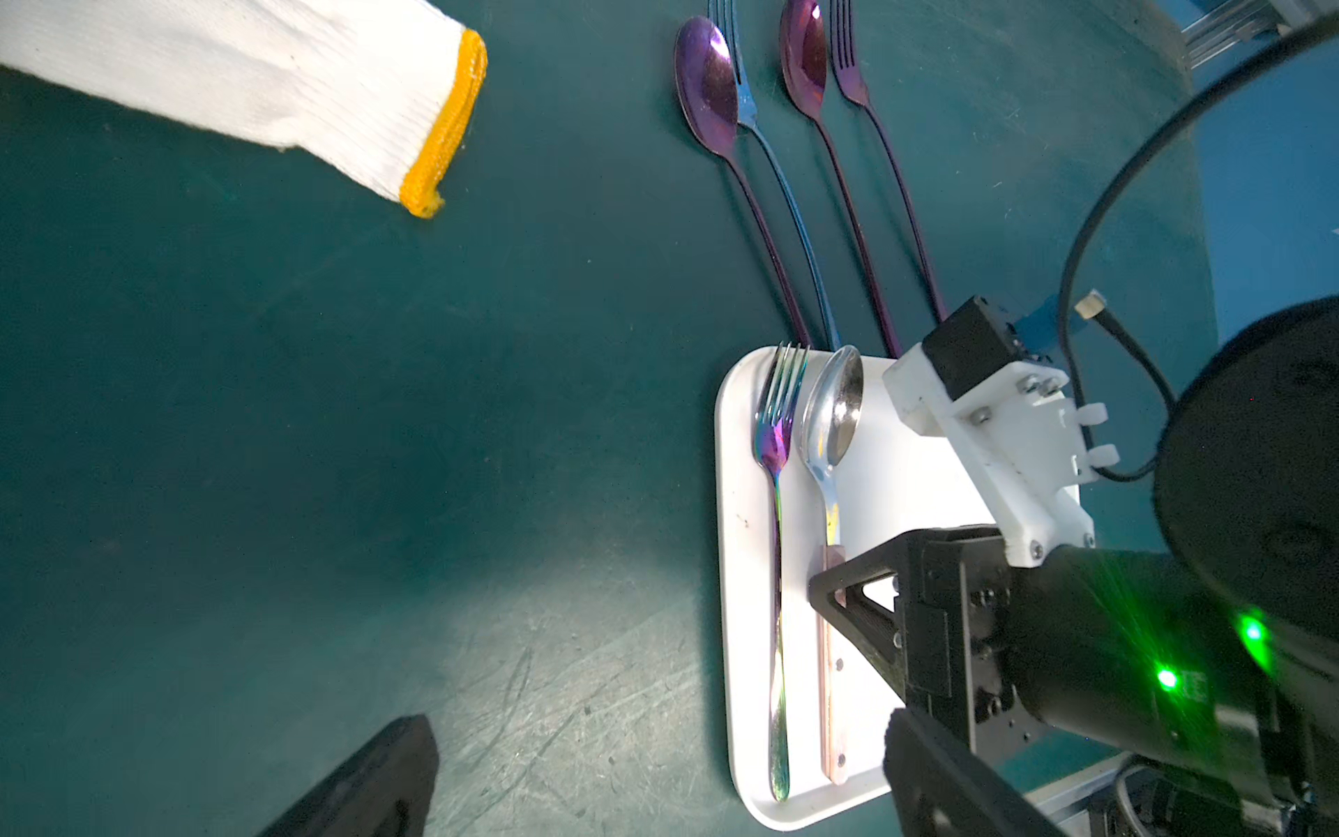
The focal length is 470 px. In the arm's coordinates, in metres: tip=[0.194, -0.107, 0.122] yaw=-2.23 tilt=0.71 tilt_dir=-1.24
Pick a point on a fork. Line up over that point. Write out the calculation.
Fork: pixel (774, 420)
Spot straight below the gripper: (549, 594)
Error right in the picture ~ 0.107 m
Error up in the picture ~ 0.072 m
Picture right, in the arm's axes = (cos(yaw), sin(yaw)) = (cos(-2.23), sin(-2.23)) = (-0.612, -0.790)
Picture up, in the arm's axes = (-sin(yaw), cos(yaw)) = (0.790, -0.612)
Move = error right * picture right + error up * picture up = 0.107 * (-0.612, -0.790) + 0.072 * (0.790, -0.612) = (-0.009, -0.129) m
Target = tip + move = (0.194, -0.107) + (-0.009, -0.129) = (0.185, -0.236) m
Length of the move = sqrt((-0.009)**2 + (-0.129)**2) = 0.129 m
Lined up before the move (within 0.02 m)? 0.129 >= 0.02, so no
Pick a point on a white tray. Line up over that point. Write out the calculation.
White tray: pixel (904, 486)
Spot straight below the gripper: (549, 594)
Error right in the picture ~ 0.210 m
Error up in the picture ~ 0.041 m
Picture right, in the arm's axes = (cos(yaw), sin(yaw)) = (cos(-2.23), sin(-2.23)) = (-0.612, -0.790)
Picture up, in the arm's axes = (-sin(yaw), cos(yaw)) = (0.790, -0.612)
Move = error right * picture right + error up * picture up = 0.210 * (-0.612, -0.790) + 0.041 * (0.790, -0.612) = (-0.096, -0.191) m
Target = tip + move = (0.194, -0.107) + (-0.096, -0.191) = (0.098, -0.298) m
Length of the move = sqrt((-0.096)**2 + (-0.191)**2) = 0.214 m
Lined up before the move (within 0.02 m)? 0.214 >= 0.02, so no
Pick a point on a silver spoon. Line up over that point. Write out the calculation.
Silver spoon: pixel (834, 402)
Spot straight below the gripper: (549, 594)
Error right in the picture ~ 0.135 m
Error up in the picture ~ 0.081 m
Picture right, in the arm's axes = (cos(yaw), sin(yaw)) = (cos(-2.23), sin(-2.23)) = (-0.612, -0.790)
Picture up, in the arm's axes = (-sin(yaw), cos(yaw)) = (0.790, -0.612)
Move = error right * picture right + error up * picture up = 0.135 * (-0.612, -0.790) + 0.081 * (0.790, -0.612) = (-0.019, -0.156) m
Target = tip + move = (0.194, -0.107) + (-0.019, -0.156) = (0.175, -0.263) m
Length of the move = sqrt((-0.019)**2 + (-0.156)**2) = 0.157 m
Lined up before the move (within 0.02 m)? 0.157 >= 0.02, so no
